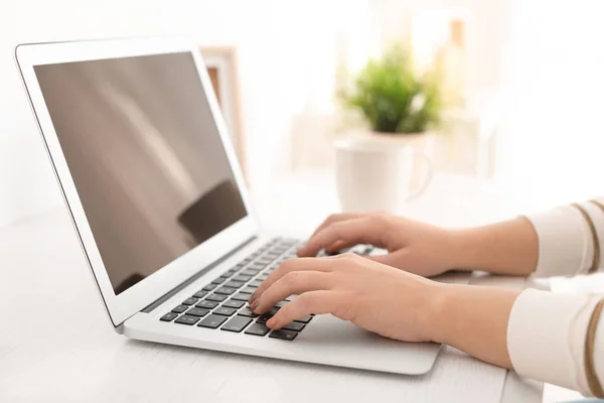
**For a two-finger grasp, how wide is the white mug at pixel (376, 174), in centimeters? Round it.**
10 centimetres

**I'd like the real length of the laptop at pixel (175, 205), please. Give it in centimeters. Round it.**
41 centimetres

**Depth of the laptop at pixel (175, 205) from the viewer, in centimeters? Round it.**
87 centimetres

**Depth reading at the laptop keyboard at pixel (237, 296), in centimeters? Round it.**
79 centimetres

